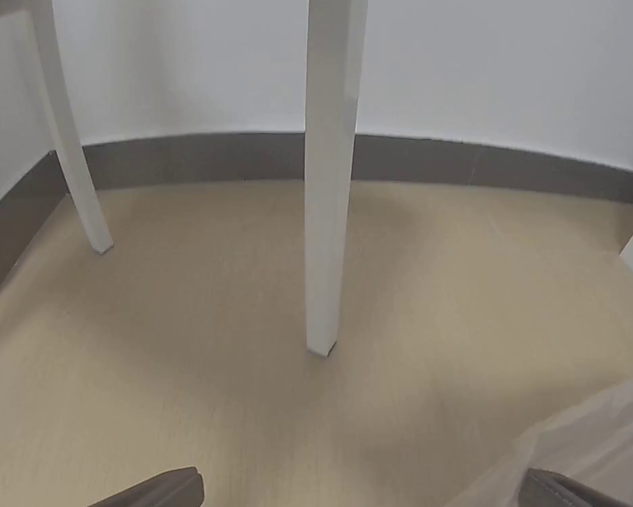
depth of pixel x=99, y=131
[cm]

About 56.4 cm.

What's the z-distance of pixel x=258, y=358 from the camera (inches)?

Close to 14.4 in.

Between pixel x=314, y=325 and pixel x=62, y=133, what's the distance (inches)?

14.9 in

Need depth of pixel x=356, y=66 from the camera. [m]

It's 0.195 m away.

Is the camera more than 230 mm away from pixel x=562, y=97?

Yes.

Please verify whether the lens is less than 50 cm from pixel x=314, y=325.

Yes.

